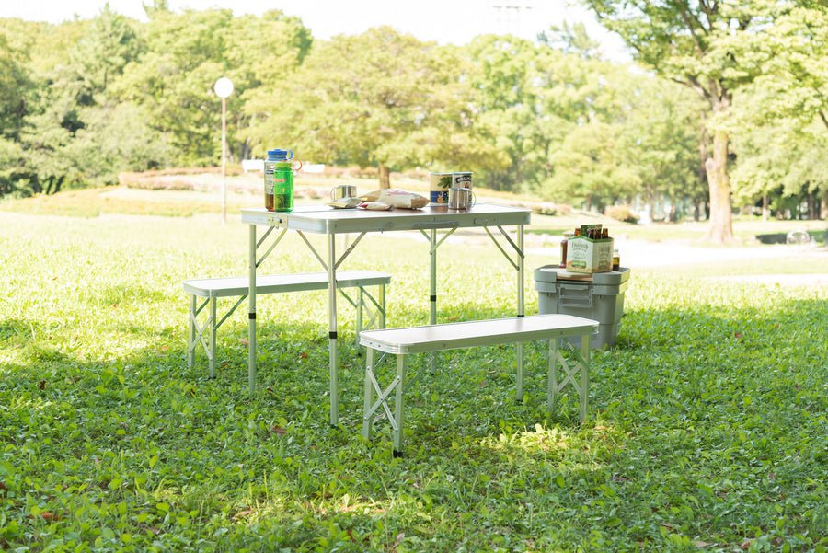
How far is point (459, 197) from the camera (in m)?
4.531
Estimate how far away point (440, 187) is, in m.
4.746
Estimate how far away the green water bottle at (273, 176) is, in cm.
442.6
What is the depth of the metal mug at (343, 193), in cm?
488.7
